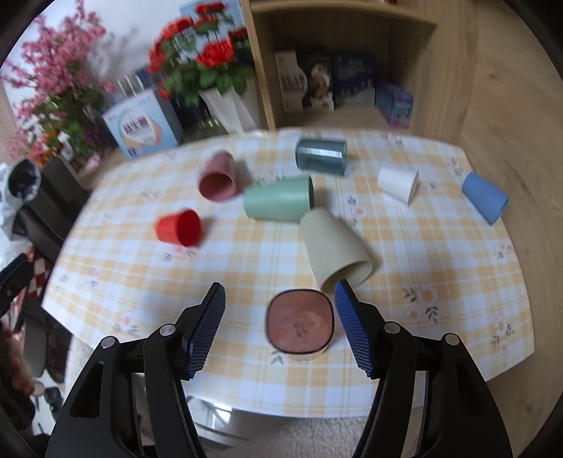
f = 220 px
- farther from viewpoint pixel <220, 356> vs the brown cup at <299, 322>: pixel <220, 356>
- measured depth of pixel <423, 180> (centimeters): 37.3
- pixel <448, 201> observed depth (centimeters): 33.3
- Euclidean distance pixel <379, 136> to the brown cup at <299, 322> (centimeters): 50.8
- depth of pixel <312, 297> (centimeters): 18.8
